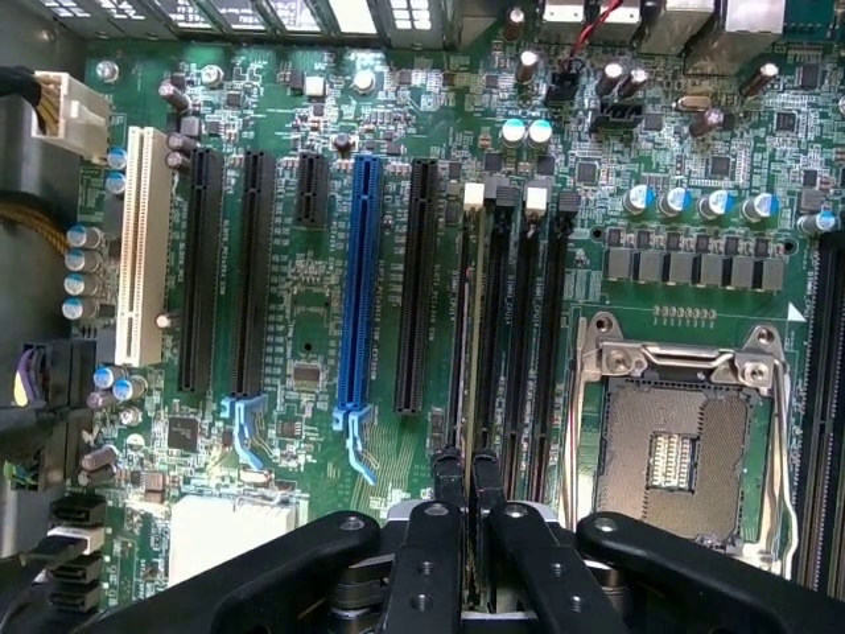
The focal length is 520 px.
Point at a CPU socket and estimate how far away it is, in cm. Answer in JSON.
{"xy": [680, 437], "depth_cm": 18.3}
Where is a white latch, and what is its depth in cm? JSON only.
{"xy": [474, 197], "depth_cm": 17.0}
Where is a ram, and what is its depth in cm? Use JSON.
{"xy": [472, 332], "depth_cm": 18.7}
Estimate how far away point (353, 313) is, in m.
0.186
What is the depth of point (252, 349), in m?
0.192
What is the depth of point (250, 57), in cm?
19.4
